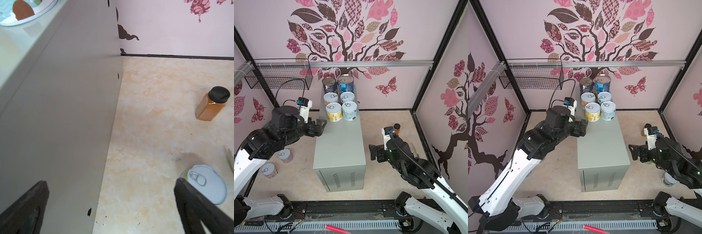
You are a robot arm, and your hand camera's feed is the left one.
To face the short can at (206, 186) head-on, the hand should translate eight inches to the right and seven inches down.
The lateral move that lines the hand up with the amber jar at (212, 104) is eleven inches to the right.
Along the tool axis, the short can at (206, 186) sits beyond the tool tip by five inches.
